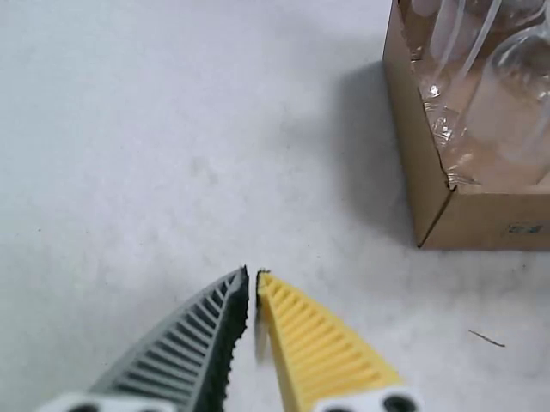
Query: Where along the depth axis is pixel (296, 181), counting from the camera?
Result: 22.3 cm.
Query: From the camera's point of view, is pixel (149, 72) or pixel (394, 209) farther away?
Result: Pixel (149, 72).
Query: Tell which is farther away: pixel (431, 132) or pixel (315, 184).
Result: Pixel (315, 184).
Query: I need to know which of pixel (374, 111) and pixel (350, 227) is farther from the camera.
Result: Pixel (374, 111).
